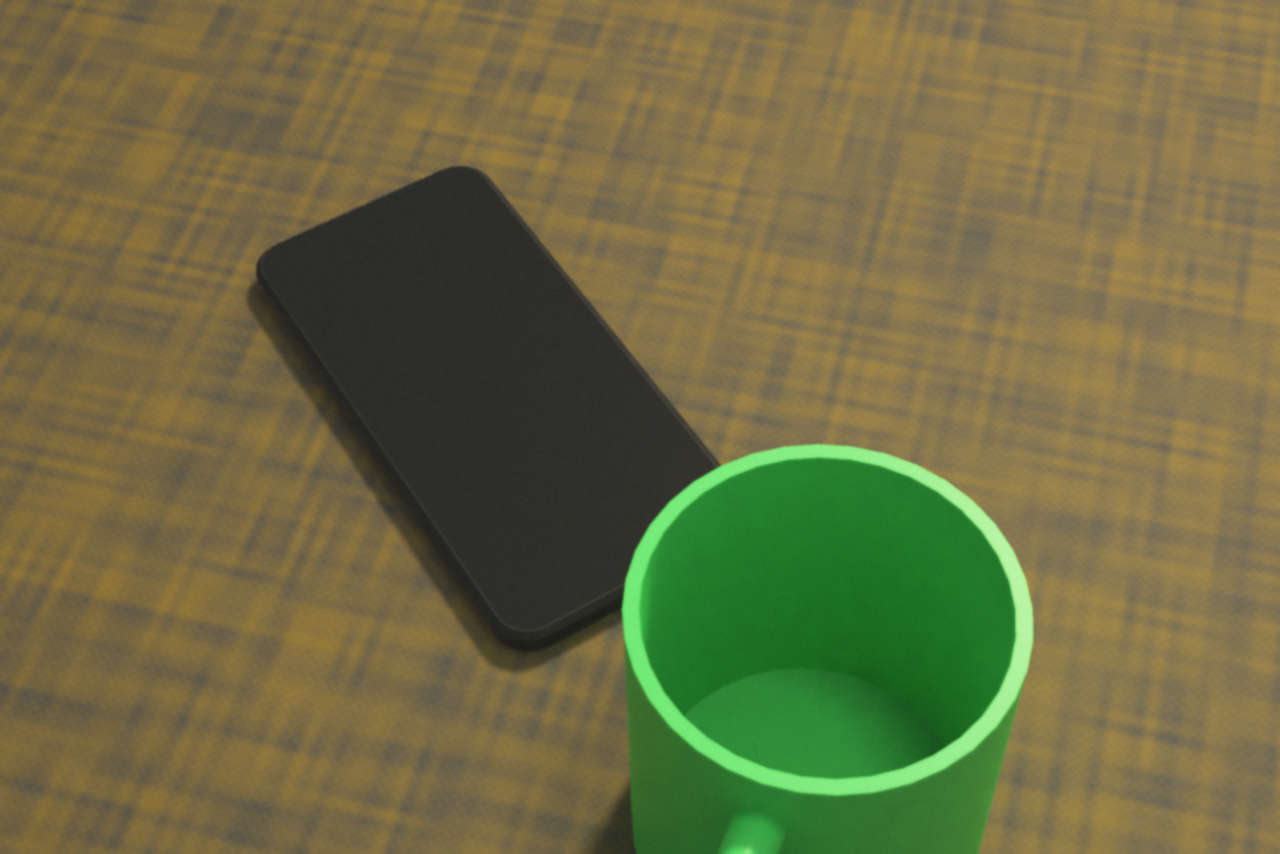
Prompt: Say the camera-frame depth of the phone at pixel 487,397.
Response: It's about 51.4 centimeters away.

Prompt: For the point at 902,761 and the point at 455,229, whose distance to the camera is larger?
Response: The point at 455,229 is deeper.

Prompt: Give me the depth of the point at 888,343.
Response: Approximately 53.2 centimeters.

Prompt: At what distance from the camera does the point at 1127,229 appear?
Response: Roughly 55.5 centimeters from the viewpoint.

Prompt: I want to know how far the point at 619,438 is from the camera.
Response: About 50.5 centimeters from the camera.

